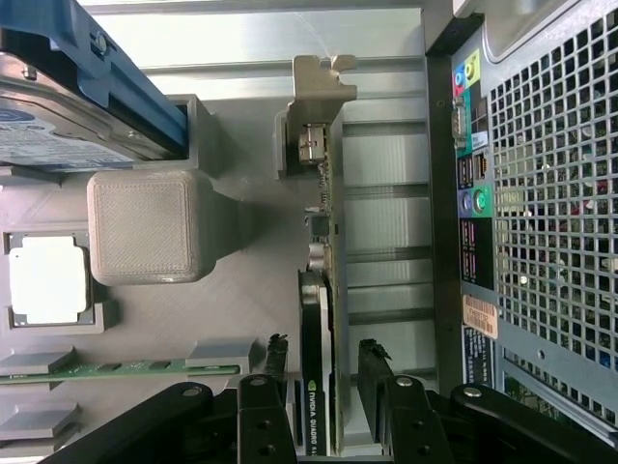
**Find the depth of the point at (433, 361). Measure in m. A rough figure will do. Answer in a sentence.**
The point at (433, 361) appears at a camera distance of 0.25 m.

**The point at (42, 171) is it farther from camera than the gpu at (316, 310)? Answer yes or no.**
Yes.

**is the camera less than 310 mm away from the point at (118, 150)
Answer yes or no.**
Yes.

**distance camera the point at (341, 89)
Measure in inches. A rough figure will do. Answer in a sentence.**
The estimated depth of the point at (341, 89) from the camera is 4 in.

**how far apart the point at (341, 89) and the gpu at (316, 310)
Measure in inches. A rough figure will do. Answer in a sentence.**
A string stretched from the point at (341, 89) to the gpu at (316, 310) would measure 3 in.

